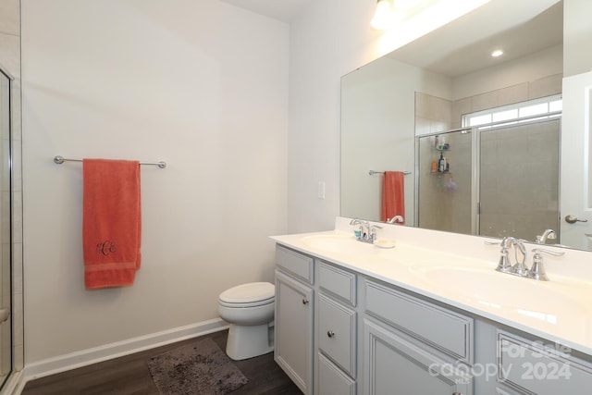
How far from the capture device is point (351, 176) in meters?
1.93

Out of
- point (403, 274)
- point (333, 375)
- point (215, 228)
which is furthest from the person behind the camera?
point (215, 228)

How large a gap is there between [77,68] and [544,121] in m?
2.56

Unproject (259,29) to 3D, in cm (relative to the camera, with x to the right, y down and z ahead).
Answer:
(-32, -148, 244)

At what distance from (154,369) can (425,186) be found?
200 cm

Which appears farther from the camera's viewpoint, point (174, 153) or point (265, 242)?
point (265, 242)

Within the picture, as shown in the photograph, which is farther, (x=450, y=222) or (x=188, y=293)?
(x=188, y=293)

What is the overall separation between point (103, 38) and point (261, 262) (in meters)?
2.05

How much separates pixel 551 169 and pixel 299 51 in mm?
2074

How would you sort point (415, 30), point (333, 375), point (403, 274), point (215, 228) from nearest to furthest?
1. point (403, 274)
2. point (333, 375)
3. point (415, 30)
4. point (215, 228)

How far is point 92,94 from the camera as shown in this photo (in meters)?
1.87

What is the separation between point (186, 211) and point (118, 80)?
1029 millimetres

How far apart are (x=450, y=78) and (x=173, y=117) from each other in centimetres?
185

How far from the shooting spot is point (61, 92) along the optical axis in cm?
178

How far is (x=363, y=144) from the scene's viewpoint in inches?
72.9

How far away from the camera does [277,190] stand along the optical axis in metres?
2.58

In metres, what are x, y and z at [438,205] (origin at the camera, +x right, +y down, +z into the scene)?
(0.72, 0.04, 1.40)

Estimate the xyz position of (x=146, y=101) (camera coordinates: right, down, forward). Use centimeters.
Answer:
(-109, -70, 203)

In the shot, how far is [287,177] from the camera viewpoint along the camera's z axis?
8.61ft

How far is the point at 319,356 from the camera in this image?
135 cm

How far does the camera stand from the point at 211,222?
2273 millimetres

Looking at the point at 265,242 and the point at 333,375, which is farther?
the point at 265,242

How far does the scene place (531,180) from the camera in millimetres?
1077
